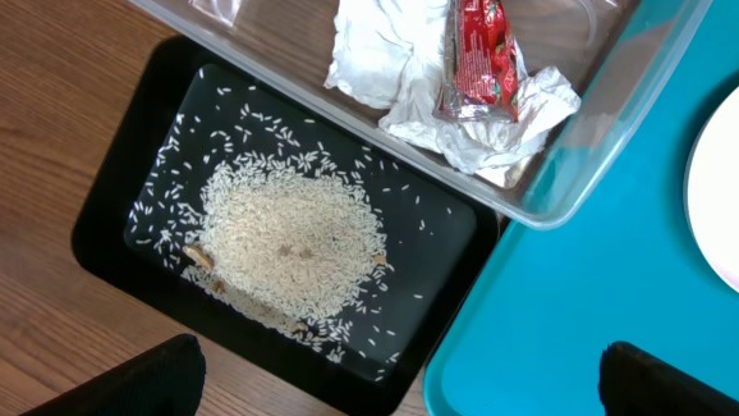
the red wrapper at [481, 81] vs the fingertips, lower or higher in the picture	Higher.
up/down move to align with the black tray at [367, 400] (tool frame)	Down: 20.6 cm.
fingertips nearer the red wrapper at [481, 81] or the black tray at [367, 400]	The red wrapper.
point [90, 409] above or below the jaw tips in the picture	Below.
